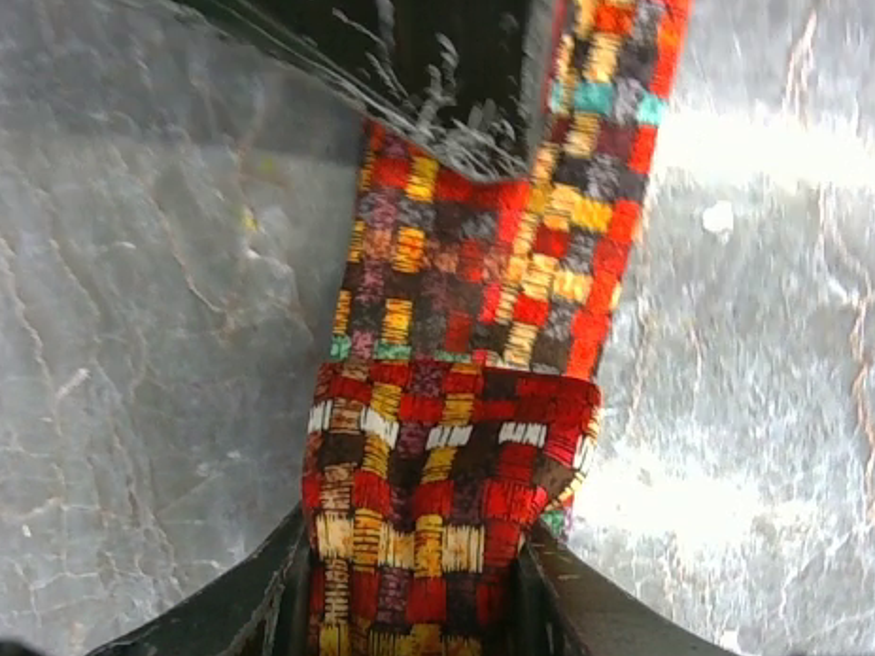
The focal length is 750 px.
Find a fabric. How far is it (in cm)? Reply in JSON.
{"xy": [456, 407], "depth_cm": 12.5}
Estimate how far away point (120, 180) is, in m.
0.164
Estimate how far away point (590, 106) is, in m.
0.147
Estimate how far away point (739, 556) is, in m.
0.175
